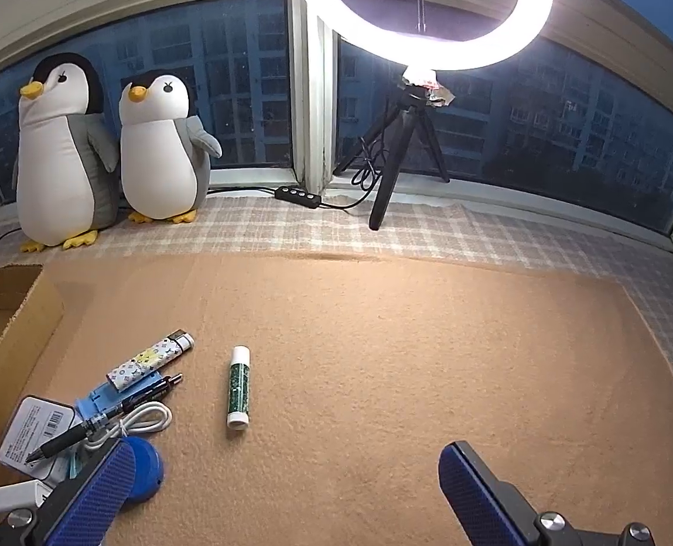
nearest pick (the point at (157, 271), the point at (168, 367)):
The point at (168, 367)
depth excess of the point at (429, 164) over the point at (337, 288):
18.9 cm
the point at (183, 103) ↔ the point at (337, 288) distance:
30.3 cm
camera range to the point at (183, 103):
39.6 cm
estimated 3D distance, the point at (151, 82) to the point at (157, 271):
24.8 cm
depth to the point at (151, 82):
37.0 cm
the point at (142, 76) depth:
37.5 cm
